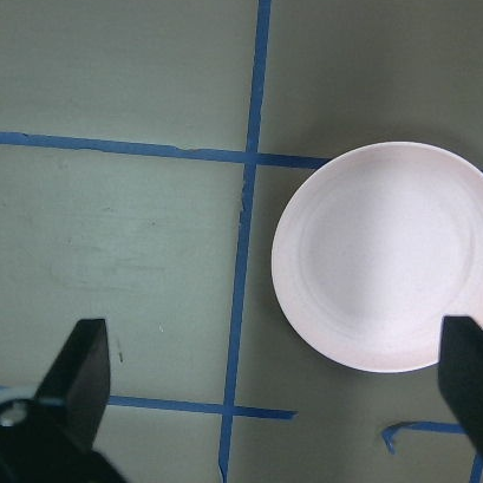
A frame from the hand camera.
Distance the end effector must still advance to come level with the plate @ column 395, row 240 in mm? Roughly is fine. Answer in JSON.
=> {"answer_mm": 309}
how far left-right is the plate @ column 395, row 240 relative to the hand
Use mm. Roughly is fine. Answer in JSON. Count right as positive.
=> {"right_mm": 120}
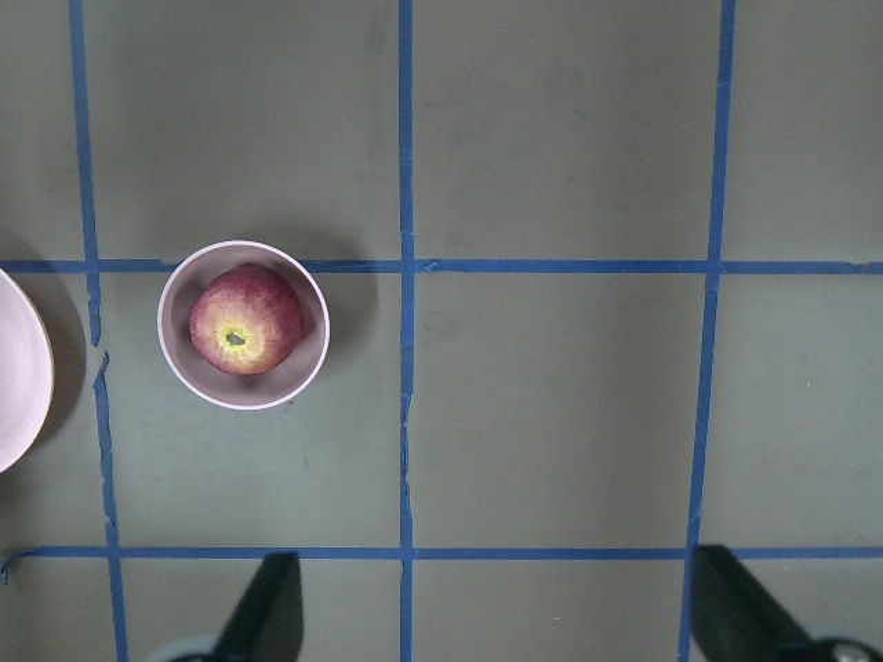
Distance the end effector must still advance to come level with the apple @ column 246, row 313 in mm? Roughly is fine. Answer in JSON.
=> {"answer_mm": 288}
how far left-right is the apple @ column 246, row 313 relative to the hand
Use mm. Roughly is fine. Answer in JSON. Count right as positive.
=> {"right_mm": -152}
